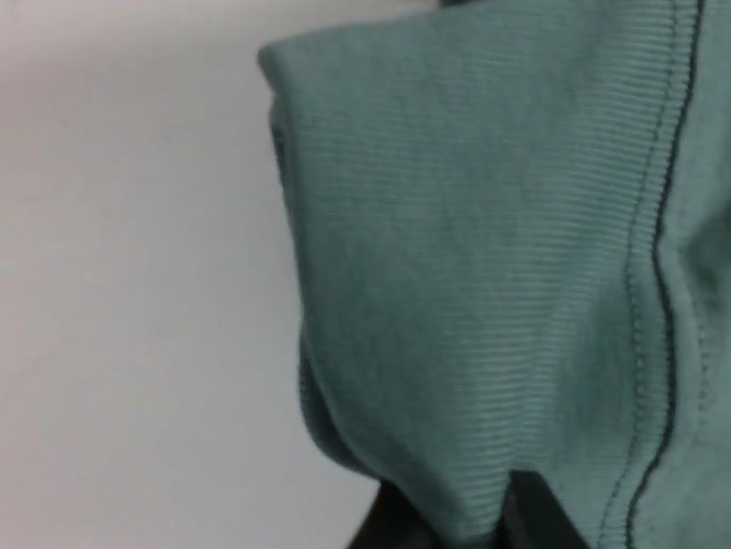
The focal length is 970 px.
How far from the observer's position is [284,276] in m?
0.166

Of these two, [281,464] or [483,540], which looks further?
[281,464]

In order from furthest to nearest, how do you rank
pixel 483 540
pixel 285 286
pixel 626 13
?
pixel 285 286 > pixel 626 13 > pixel 483 540

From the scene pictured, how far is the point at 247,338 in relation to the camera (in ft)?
0.553

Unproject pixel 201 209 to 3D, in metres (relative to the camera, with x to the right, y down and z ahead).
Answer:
(-0.027, -0.011, 0.165)

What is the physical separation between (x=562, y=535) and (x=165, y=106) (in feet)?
0.326

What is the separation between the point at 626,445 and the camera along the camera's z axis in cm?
14.7

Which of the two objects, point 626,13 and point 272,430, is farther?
point 272,430

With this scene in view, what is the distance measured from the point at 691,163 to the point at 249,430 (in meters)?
0.087

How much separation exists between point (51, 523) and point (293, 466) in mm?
45

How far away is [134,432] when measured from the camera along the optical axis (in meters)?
0.174

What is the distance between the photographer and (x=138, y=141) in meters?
0.163

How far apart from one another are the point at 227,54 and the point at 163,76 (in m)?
0.011

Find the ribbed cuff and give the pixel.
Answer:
[481, 222]

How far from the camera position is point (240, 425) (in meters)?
0.172

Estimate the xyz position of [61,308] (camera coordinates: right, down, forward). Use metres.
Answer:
(-0.051, 0.006, 0.170)

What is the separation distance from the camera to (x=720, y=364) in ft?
0.473

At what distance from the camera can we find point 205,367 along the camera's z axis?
170mm
